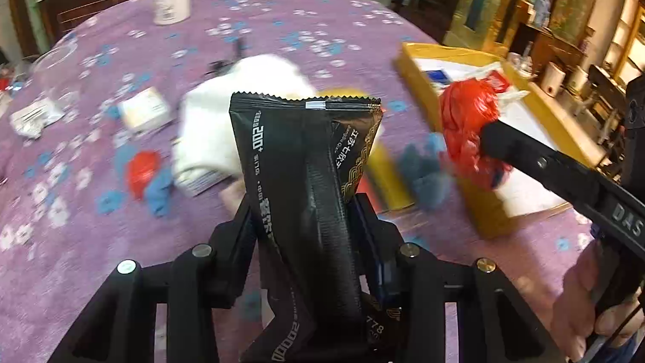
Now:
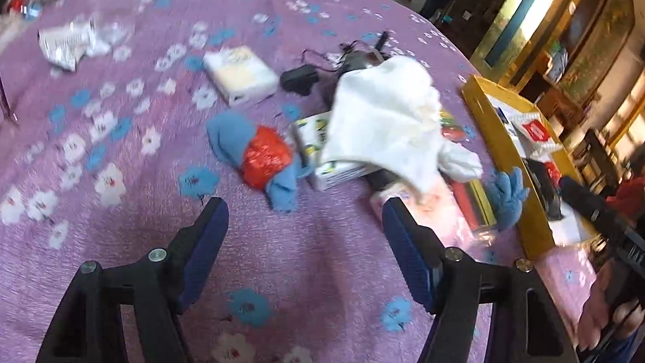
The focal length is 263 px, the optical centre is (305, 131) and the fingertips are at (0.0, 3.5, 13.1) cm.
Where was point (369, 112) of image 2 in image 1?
[214, 118]
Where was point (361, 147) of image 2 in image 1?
[203, 153]
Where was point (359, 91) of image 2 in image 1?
[202, 103]
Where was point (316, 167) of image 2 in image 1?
[175, 177]
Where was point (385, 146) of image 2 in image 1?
[224, 148]
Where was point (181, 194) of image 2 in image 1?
[99, 212]
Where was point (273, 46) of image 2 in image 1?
[183, 77]
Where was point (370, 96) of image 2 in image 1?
[213, 105]
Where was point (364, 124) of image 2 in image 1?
[209, 131]
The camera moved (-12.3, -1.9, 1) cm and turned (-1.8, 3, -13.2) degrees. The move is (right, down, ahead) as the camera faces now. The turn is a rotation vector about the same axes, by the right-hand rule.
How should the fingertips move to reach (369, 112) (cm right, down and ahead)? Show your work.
In image 1: (214, 118)
Lens distortion: small
With the camera's turn undone = (214, 118) rotated by (1.8, -3, 13.2) degrees = (205, 87)
Disparity in x = 205 - 369 = -164 px
Pixels from centre = 205 - 305 = -100 px
Depth = (focal length · move right - pixels from centre · move ahead) / disparity = (263 · (-12.3) - (-100) · 1) / (-164) = (-3234.9 - (-100)) / (-164) = -3134.9 / (-164) = 19.1 cm
Right of the camera = (x - centre x) · depth / focal length = (369 - 305) · 19.1 / 263 = 4.6 cm
Down from the camera = (y - centre y) · depth / focal length = (112 - 131) · 19.1 / 263 = -1.4 cm
From the fingertips = (right, down, depth) - fingertips = (4.6, -1.4, 19.1) - (0.0, 3.5, 13.1) = (4.6, -4.9, 6.0) cm
Between the fingers? no
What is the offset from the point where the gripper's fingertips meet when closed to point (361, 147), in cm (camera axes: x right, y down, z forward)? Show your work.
In image 1: (203, 153)
Lens distortion: small
With the camera's turn undone = (203, 153) rotated by (1.8, -3, 13.2) degrees = (186, 119)
Disparity in x = 186 - 361 = -175 px
Pixels from centre = 186 - 305 = -119 px
Depth = (focal length · move right - pixels from centre · move ahead) / disparity = (263 · (-12.3) - (-119) · 1) / (-175) = (-3234.9 - (-119)) / (-175) = -3115.9 / (-175) = 17.8 cm
Right of the camera = (x - centre x) · depth / focal length = (361 - 305) · 17.8 / 263 = 3.8 cm
Down from the camera = (y - centre y) · depth / focal length = (147 - 131) · 17.8 / 263 = 1.1 cm
From the fingertips = (right, down, depth) - fingertips = (3.8, 1.1, 17.8) - (0.0, 3.5, 13.1) = (3.8, -2.4, 4.7) cm
Between the fingers? no
